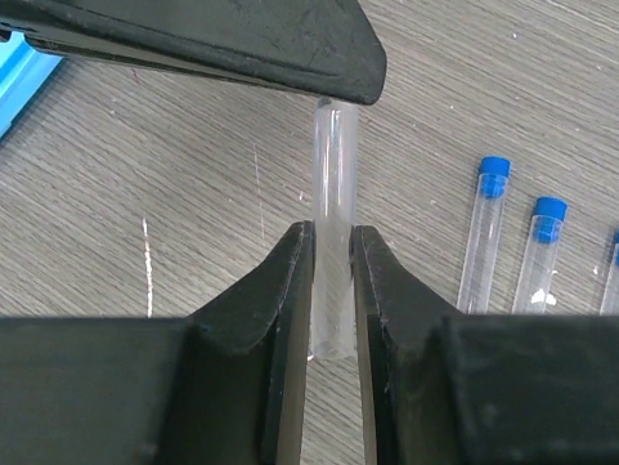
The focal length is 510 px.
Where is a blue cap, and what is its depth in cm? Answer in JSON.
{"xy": [494, 169], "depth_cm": 23.0}
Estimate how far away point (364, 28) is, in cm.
11.5
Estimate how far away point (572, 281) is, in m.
0.22
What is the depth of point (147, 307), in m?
0.22
